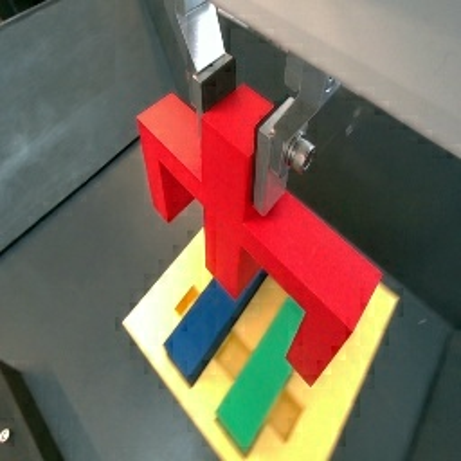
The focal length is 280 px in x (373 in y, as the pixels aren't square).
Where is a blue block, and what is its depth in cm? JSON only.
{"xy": [216, 312], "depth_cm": 29.8}
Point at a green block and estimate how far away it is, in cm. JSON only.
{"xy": [262, 380], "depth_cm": 26.8}
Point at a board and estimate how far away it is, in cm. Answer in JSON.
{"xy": [352, 362], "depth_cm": 29.9}
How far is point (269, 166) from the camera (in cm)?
11.8
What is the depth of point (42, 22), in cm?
45.0
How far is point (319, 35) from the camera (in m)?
0.072
